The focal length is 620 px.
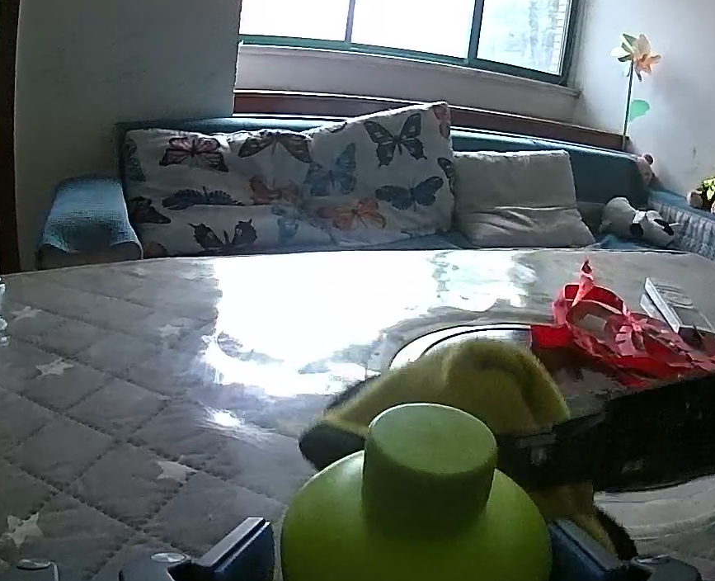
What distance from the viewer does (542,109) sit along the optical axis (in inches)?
122.79

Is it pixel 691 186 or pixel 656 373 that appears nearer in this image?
pixel 656 373

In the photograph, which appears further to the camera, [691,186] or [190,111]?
[691,186]

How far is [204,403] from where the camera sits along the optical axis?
353 millimetres

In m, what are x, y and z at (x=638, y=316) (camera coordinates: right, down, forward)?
(0.275, 0.020, 0.562)

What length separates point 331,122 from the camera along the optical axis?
6.447 feet

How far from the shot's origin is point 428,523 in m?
0.106

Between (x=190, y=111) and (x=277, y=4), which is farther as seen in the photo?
(x=277, y=4)

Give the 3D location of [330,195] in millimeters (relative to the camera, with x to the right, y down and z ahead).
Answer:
(-87, -301, 1930)

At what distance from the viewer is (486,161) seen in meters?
2.175

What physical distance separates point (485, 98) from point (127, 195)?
195.7 centimetres

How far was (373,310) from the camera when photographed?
20.57 inches

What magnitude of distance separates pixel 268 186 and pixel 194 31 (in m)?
0.604

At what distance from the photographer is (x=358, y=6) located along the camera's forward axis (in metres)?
2.748

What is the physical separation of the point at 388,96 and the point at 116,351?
261.1 centimetres

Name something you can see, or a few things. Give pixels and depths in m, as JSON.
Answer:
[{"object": "lime-green bottle", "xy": [416, 560], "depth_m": 0.106}, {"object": "small flat box", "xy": [676, 304], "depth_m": 0.587}, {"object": "quilted grey star-pattern table", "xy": [37, 395], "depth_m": 0.345}, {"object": "cloth", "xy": [474, 379], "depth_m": 0.189}, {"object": "sofa", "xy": [326, 189], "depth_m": 1.924}]

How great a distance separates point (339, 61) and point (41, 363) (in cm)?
256.5

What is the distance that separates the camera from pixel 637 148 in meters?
2.798
